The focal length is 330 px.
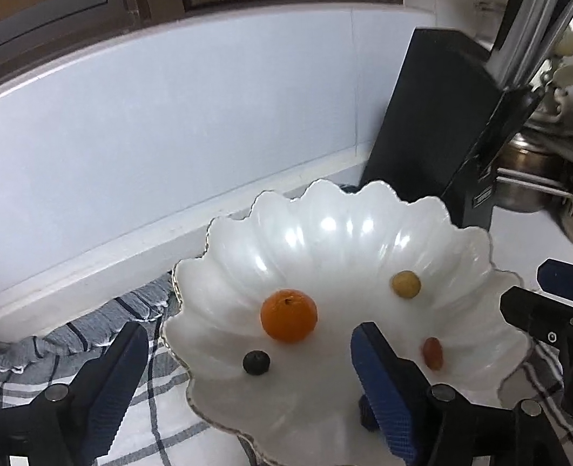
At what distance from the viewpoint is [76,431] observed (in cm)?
5.6

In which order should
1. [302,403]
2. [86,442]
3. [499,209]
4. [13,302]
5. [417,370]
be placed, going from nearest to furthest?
[86,442] < [417,370] < [302,403] < [13,302] < [499,209]

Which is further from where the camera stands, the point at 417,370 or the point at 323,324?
the point at 323,324

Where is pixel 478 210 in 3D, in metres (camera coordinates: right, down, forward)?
(0.213, -0.026, 0.323)

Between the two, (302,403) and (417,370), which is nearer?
(417,370)

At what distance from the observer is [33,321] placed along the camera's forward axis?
0.913ft

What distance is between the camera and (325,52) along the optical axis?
0.339 m

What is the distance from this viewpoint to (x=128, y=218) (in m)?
0.316

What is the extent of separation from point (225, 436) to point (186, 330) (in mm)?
89

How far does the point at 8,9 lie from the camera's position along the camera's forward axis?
223 millimetres

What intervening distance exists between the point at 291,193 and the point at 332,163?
76 millimetres

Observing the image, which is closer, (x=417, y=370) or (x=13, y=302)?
(x=417, y=370)

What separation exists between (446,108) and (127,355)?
308mm

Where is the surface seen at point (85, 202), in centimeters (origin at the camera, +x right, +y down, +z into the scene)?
(-19.4, -3.1, 27.9)

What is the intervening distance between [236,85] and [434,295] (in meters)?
0.280

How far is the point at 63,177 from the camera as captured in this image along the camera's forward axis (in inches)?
10.02

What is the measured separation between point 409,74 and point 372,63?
0.379 feet

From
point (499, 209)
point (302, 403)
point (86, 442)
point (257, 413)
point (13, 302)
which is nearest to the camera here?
point (86, 442)

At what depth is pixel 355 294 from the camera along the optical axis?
31.0cm

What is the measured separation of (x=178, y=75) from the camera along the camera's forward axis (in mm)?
270

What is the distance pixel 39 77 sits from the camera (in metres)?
0.198

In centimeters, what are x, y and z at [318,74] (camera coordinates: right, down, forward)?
(4.1, -18.2, 35.1)

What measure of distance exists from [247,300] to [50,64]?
291mm
